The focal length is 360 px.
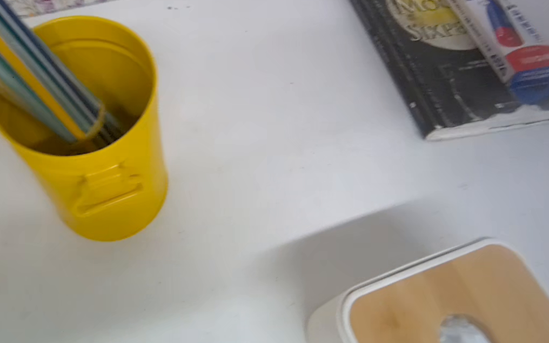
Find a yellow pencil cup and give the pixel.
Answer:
[94,143]

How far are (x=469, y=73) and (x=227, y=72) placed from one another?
22.0 cm

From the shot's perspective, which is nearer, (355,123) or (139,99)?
(139,99)

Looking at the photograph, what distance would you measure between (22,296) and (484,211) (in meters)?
0.359

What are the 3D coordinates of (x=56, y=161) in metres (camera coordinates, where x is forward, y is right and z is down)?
(0.160, -0.106, -0.005)

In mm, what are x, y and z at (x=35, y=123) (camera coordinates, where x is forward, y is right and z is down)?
(184, -136, -26)

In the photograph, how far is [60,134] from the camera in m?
0.191

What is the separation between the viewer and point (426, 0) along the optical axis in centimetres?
42.5

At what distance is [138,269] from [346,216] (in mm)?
166

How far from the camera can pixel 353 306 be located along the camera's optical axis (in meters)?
0.211

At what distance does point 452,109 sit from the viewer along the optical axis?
35.8 cm

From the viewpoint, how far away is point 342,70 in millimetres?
384

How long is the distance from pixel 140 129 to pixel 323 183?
17.7cm

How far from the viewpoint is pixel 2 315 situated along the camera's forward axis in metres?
0.212

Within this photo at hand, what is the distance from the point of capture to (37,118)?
180 millimetres

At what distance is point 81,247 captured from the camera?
246 millimetres

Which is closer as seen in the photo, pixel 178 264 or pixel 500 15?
pixel 178 264

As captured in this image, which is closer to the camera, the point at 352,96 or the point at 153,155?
the point at 153,155
